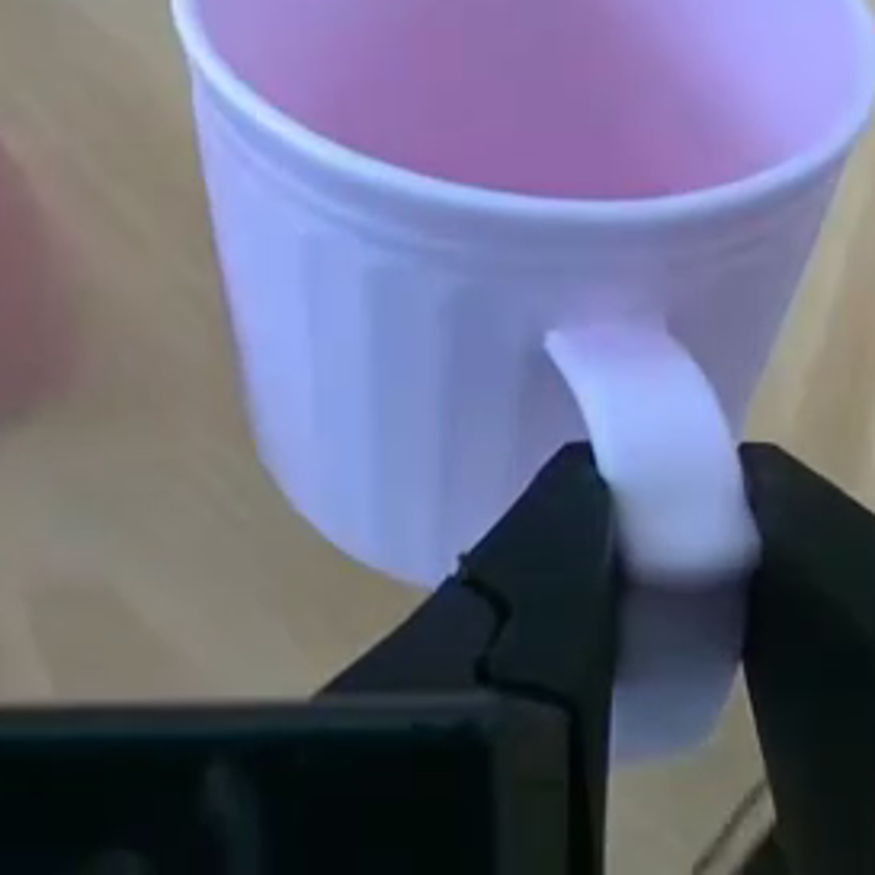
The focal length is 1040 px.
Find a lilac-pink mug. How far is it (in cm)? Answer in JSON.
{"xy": [498, 75], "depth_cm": 17.0}
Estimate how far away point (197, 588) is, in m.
0.21
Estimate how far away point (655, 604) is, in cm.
9.1
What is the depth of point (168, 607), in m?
0.21
